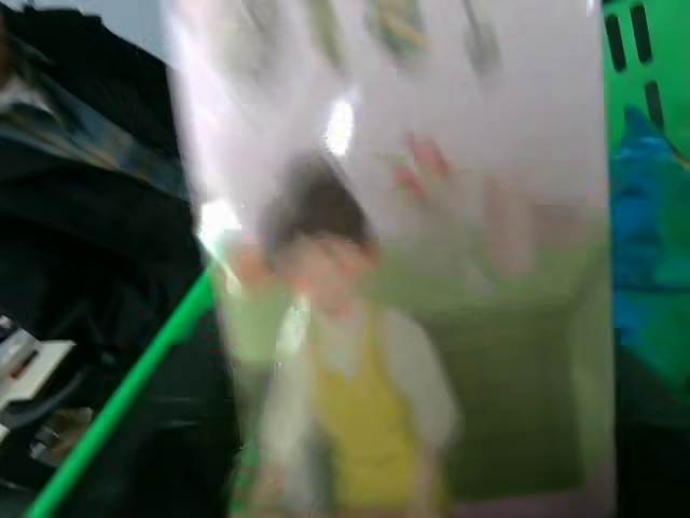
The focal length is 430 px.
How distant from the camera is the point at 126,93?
850 millimetres

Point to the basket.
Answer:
(631, 81)

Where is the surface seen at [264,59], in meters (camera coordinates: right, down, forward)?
(-0.011, -0.028, 0.060)

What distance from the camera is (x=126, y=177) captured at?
2.575ft

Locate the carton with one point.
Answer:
(400, 270)

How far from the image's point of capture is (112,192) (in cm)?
76.9

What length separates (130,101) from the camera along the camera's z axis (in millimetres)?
849

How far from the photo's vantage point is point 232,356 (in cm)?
6.5

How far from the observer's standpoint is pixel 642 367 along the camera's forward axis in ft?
0.219

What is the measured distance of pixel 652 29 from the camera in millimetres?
218

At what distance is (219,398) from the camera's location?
0.064 metres
